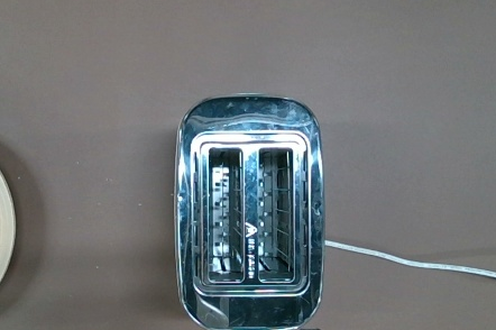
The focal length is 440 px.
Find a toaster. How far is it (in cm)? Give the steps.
Location: (249, 212)
Edges: (175, 213), (324, 213)
Span in pixels = 324 - 175 = 149 px
Actual span ~ 15.6 cm
Distance = focal length * actual span / span in pixels = 440 * 15.6 / 149 = 46.1 cm
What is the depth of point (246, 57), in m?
0.64
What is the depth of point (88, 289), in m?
0.63
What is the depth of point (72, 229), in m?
0.64
